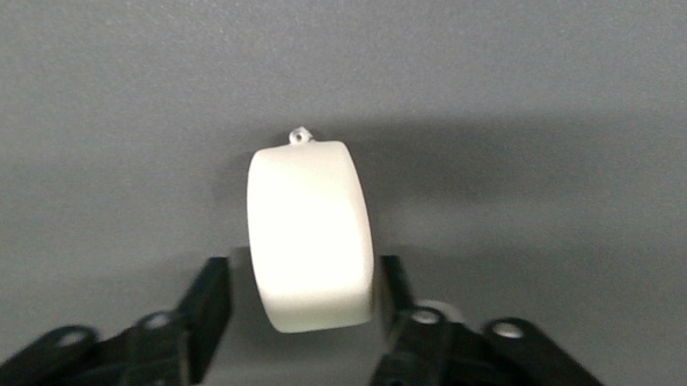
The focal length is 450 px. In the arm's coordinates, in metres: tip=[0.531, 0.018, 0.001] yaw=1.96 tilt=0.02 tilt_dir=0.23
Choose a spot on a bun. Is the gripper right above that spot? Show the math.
Bun: at (311, 235)
Spot straight below the gripper: (305, 298)
Gap right in the picture ≈ 0.004 m
Gap up in the picture ≈ 0.036 m
Picture right, in the arm's axes = (cos(yaw), sin(yaw)) = (cos(1.96), sin(1.96)) = (-0.379, 0.925)
Picture up, in the arm's axes = (-sin(yaw), cos(yaw)) = (-0.925, -0.379)
Move = gap right * picture right + gap up * picture up = 0.004 * (-0.379, 0.925) + 0.036 * (-0.925, -0.379) = (-0.035, -0.010) m
New position = tip + move = (0.531, 0.018) + (-0.035, -0.010) = (0.496, 0.008) m
Length of the move = sqrt((-0.035)^2 + (-0.010)^2) = 0.036 m
Lined up (within 0.02 m)? 0.036 >= 0.02, so no
